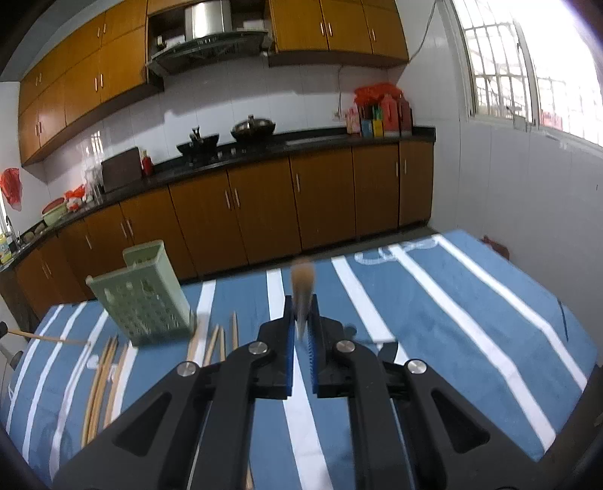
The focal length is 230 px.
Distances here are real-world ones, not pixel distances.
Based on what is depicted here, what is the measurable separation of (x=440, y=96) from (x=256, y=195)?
1.540m

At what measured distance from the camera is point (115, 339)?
0.294 metres

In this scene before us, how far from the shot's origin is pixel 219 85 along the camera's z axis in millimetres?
1435

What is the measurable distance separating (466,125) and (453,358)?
1.605 metres

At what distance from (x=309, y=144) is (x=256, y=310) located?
4.332ft

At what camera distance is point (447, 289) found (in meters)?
0.336

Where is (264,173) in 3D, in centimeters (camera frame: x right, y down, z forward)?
(-21.2, -42.7, 131.7)

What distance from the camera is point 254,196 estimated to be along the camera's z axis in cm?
136.3

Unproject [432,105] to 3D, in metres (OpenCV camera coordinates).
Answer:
(1.022, -1.086, 1.332)

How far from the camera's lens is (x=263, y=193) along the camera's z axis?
1.370 m

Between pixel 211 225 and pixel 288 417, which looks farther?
pixel 211 225

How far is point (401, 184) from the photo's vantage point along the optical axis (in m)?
1.570

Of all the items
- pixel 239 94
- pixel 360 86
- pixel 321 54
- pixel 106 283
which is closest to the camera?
pixel 106 283

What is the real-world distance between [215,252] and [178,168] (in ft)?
2.179

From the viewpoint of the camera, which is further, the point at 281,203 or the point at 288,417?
the point at 281,203

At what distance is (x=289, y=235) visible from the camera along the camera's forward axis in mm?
1546

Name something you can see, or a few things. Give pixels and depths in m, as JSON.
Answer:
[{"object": "holder", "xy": [145, 298], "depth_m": 0.258}]

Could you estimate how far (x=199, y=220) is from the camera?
1337 millimetres
